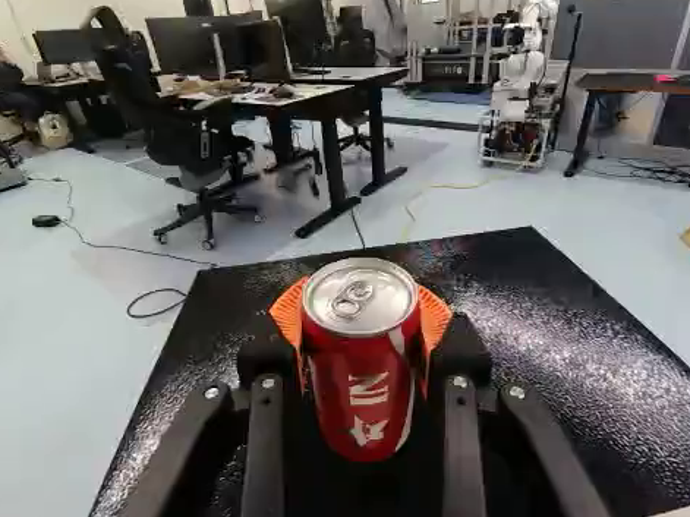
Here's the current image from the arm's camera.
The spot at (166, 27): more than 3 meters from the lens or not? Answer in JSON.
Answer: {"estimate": false}
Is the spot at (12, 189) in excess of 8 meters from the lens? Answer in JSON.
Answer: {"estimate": false}
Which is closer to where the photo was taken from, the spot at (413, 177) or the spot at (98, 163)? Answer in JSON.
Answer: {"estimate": "spot at (413, 177)"}
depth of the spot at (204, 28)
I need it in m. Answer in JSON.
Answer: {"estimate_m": 2.29}
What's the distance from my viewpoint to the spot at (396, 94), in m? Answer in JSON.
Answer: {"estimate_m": 5.54}
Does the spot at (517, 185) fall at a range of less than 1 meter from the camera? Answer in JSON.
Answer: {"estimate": false}
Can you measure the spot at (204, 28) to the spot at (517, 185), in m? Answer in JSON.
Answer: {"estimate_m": 2.40}
